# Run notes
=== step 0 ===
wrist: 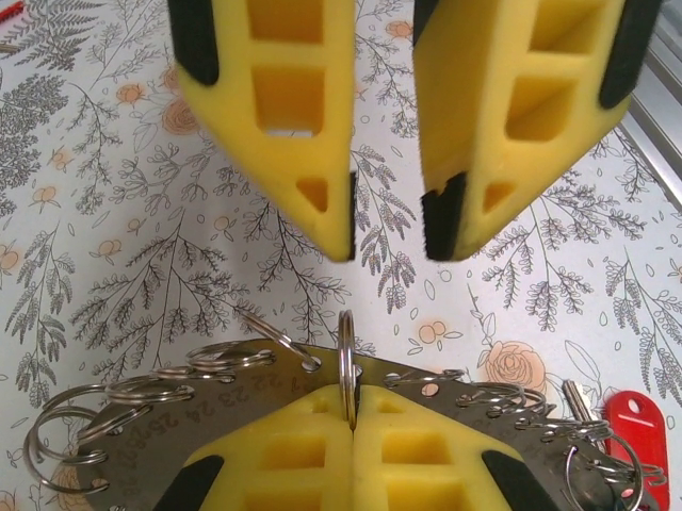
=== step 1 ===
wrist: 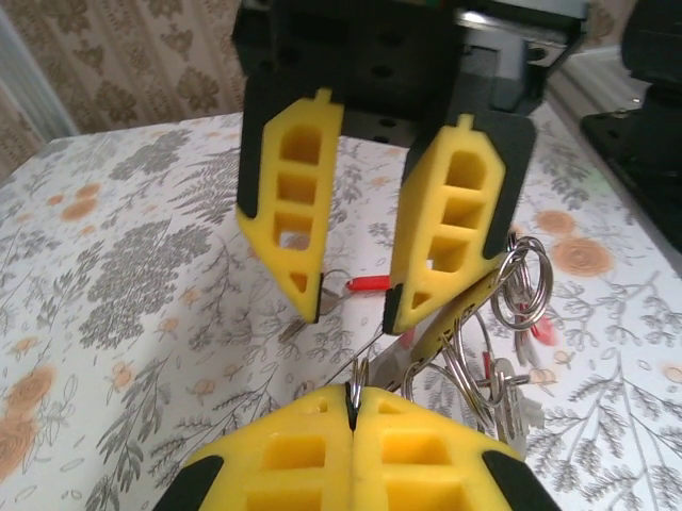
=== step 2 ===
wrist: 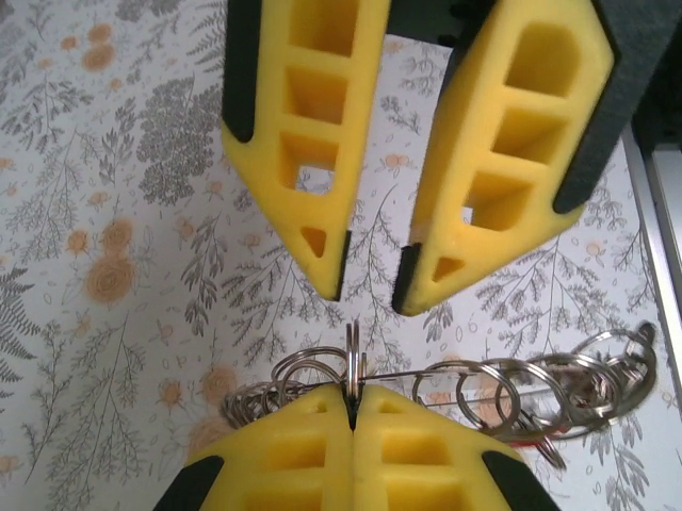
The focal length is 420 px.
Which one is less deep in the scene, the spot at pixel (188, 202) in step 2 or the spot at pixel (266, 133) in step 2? spot at pixel (266, 133) in step 2
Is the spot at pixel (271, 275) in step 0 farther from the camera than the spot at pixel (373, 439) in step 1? yes
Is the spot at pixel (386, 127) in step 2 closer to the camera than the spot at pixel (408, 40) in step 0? no
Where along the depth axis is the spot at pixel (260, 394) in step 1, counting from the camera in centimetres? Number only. 25.2
